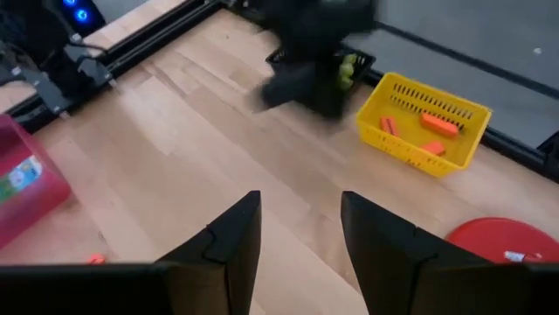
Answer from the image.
camera to the black bin located at (349,65) distance pls
Options: 44.2 cm | 75.6 cm
Answer:
44.2 cm
Which of the two, pixel (122,29) or pixel (182,123), is further from the camera?
Options: pixel (182,123) | pixel (122,29)
Answer:
pixel (122,29)
closest to cam between pixel (301,141) and pixel (392,53)?
Options: pixel (392,53) | pixel (301,141)
Answer:
pixel (301,141)
